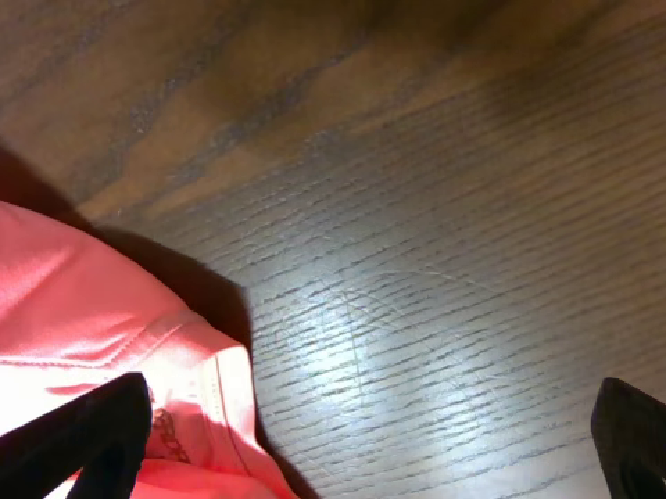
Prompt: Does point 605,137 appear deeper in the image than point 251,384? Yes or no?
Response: No

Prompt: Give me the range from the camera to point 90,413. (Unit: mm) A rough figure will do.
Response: Looks like 80 mm.

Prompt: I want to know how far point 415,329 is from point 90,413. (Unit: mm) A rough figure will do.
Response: Just about 110 mm.

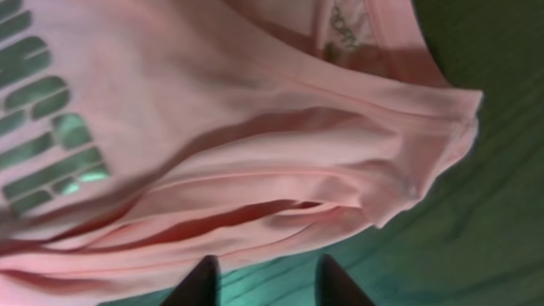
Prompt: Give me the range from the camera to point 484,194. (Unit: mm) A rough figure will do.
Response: Looks like 199 mm.

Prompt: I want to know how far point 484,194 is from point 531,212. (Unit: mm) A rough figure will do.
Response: Just about 34 mm.

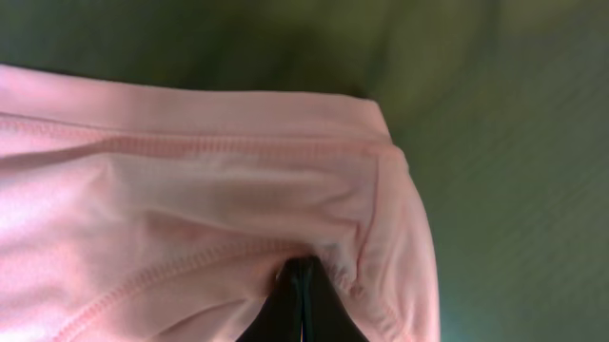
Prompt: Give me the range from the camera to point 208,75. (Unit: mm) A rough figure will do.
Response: Looks like 95 mm.

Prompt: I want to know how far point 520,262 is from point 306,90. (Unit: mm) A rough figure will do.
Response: Just about 90 mm.

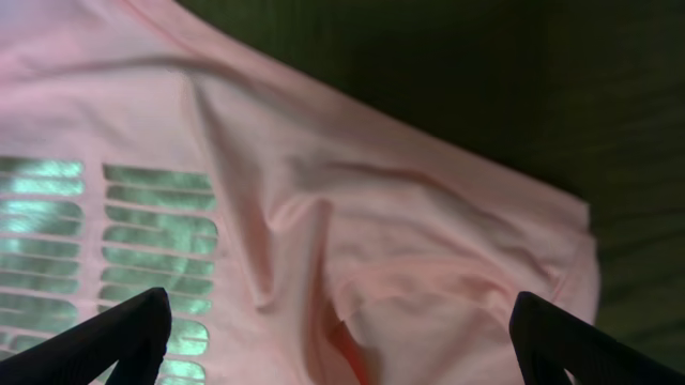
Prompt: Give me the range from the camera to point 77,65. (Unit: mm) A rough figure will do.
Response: Looks like 176 mm.

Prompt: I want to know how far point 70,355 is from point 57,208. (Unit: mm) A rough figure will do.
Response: Just about 160 mm.

